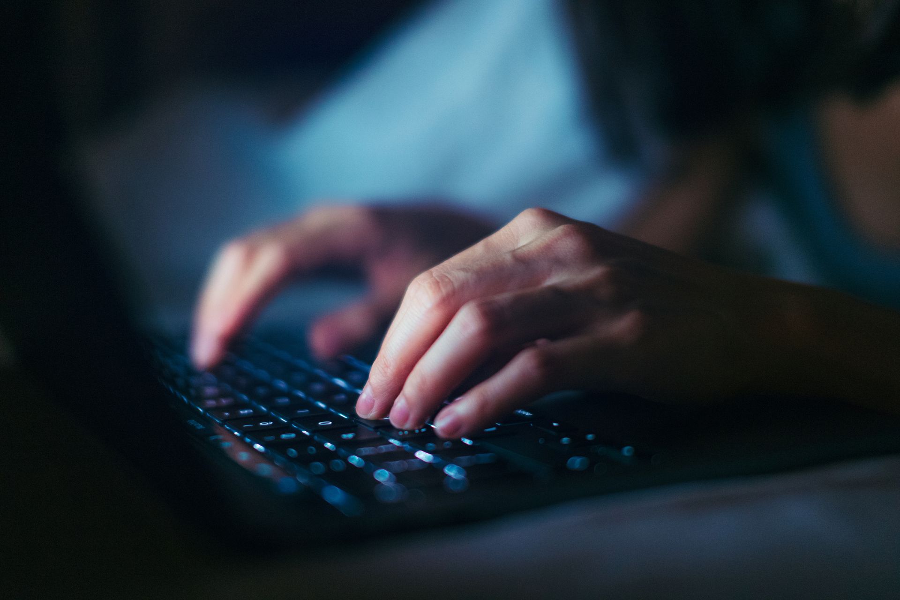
From the look of it, the keyboard at <366, 453> is 37 centimetres from the camera.
From the look of it, point <3, 152> is 31 centimetres from the camera.
From the look of it, point <783, 374> is 46 centimetres from the camera.
From the look of it, point <29, 136> is 31 centimetres from the camera.
